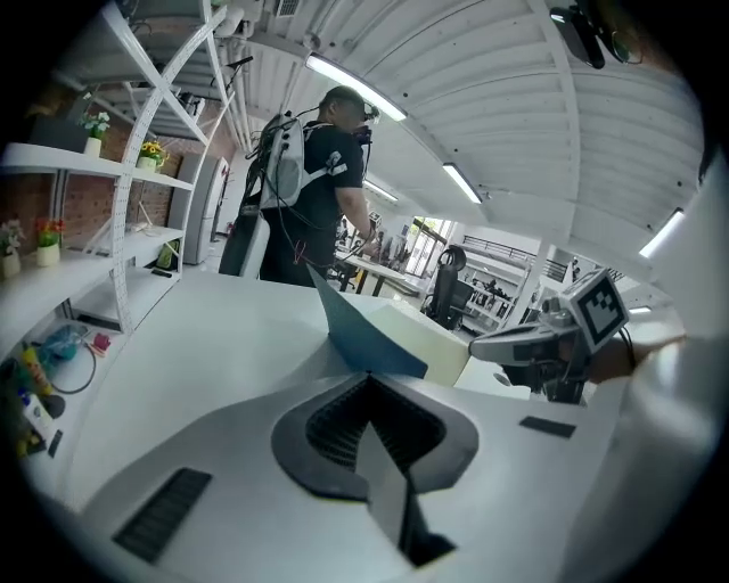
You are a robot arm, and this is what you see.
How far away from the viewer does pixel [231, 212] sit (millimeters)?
I'd estimate 3761 mm.

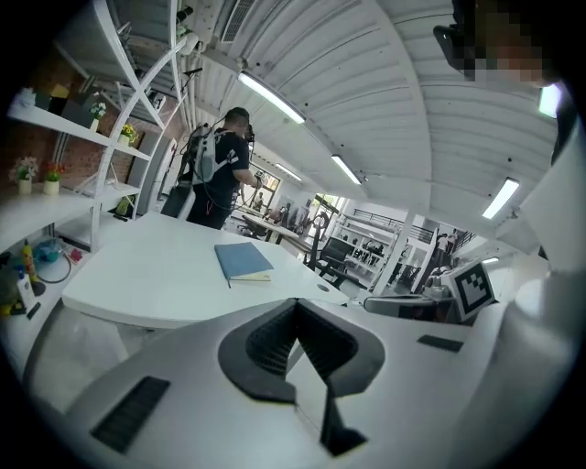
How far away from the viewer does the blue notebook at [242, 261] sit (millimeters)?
I'd estimate 428 mm.

